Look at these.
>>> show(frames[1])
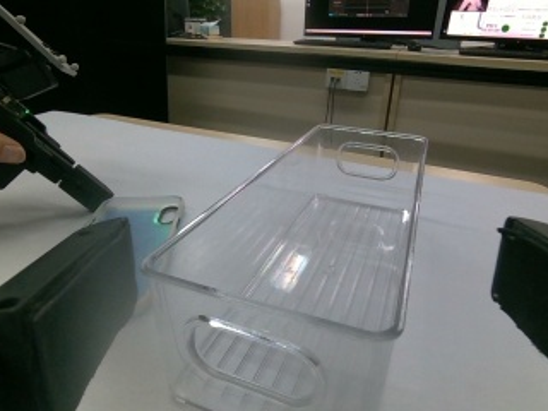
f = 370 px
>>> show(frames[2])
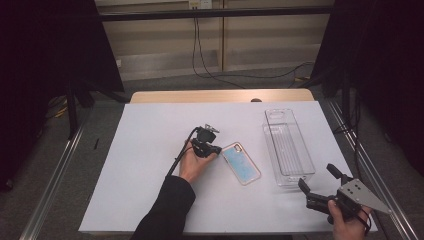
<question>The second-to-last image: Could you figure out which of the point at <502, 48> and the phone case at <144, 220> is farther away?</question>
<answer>The point at <502, 48></answer>
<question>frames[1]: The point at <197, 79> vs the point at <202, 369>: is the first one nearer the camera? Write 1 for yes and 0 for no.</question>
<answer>0</answer>
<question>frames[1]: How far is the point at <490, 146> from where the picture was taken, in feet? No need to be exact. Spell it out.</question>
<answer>Five feet</answer>
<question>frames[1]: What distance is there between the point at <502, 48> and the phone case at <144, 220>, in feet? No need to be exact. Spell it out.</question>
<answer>Six feet</answer>
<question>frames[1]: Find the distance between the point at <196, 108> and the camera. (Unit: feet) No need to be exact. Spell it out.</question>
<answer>Six feet</answer>
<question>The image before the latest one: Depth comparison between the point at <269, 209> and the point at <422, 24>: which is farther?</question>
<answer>The point at <422, 24></answer>
